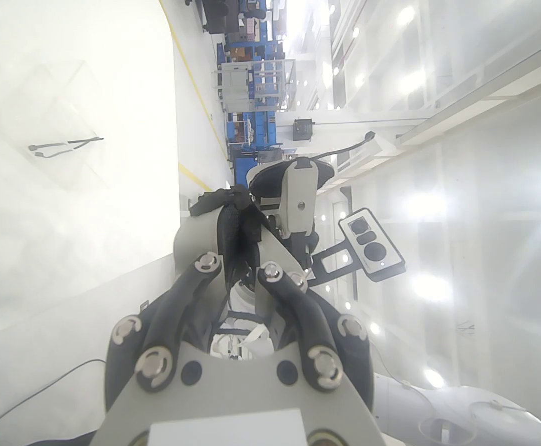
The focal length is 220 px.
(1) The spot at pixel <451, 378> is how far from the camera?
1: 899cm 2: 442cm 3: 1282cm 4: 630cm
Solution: 2
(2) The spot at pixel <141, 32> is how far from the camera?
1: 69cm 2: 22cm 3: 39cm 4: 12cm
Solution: 3
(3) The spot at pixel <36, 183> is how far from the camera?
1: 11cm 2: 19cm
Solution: 2
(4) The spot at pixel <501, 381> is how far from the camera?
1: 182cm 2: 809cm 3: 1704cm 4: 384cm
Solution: 4
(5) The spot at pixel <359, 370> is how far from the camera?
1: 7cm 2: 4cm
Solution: 1
